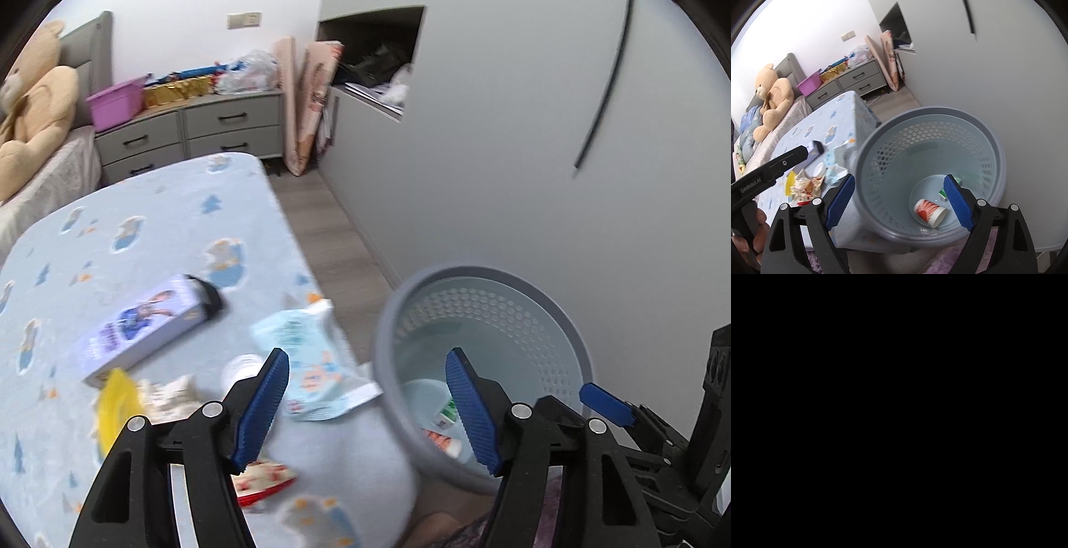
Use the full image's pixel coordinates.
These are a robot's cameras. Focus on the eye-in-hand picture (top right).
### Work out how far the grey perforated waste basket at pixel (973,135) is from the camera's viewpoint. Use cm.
approximately 22.6 centimeters

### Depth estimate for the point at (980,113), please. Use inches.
approximately 13.3 inches

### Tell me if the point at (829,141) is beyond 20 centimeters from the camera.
yep

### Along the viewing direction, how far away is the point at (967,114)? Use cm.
approximately 21.9 centimeters

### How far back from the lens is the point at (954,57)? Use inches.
approximately 12.8 inches

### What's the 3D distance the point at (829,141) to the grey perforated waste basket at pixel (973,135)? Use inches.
approximately 15.1 inches

